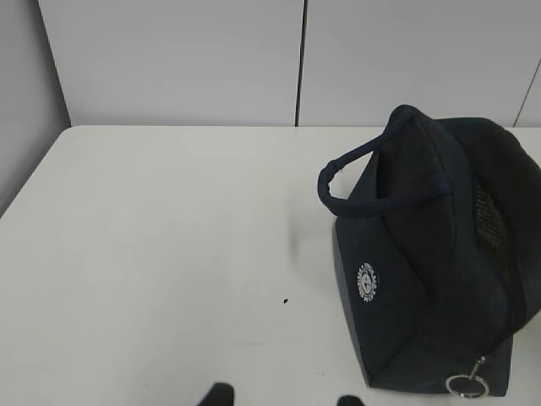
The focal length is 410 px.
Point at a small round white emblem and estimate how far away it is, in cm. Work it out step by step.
Position in the image: (365, 282)
Edges: (367, 263), (367, 302)
Size in the image = 302 - 263 = 39 px
Real size ≈ 3.5 cm
Distance = focal length * real size / size in the image = 410 * 3.5 / 39 = 36.8 cm
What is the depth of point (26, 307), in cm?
40.8
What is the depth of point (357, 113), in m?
0.678
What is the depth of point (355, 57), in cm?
61.2
